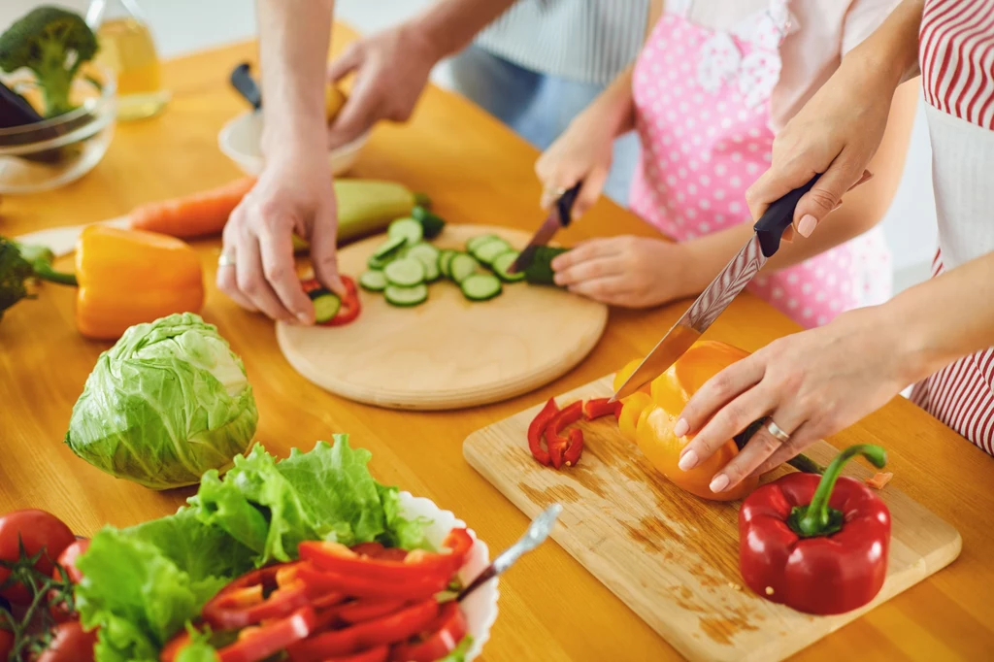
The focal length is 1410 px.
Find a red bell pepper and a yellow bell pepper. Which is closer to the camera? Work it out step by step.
Red bell pepper: pixel (816, 538), depth ≈ 79.1 cm
Yellow bell pepper: pixel (667, 413), depth ≈ 88.0 cm
Compare the depths: 79.1 < 88.0
Closer: red bell pepper
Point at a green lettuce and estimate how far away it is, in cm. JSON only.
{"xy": [231, 543], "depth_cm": 77.4}
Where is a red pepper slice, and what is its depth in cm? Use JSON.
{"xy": [366, 633], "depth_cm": 70.9}
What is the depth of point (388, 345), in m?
1.040
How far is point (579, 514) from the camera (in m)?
0.869
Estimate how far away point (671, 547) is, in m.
0.843
